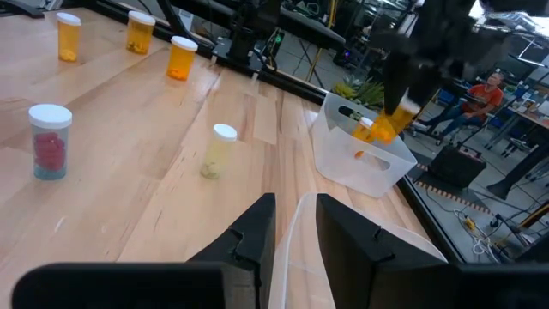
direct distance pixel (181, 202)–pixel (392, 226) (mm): 296
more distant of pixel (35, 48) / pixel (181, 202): pixel (35, 48)
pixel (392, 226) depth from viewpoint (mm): 401
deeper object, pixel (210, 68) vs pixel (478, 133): pixel (478, 133)
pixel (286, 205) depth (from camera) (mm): 348
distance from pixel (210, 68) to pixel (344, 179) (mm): 402
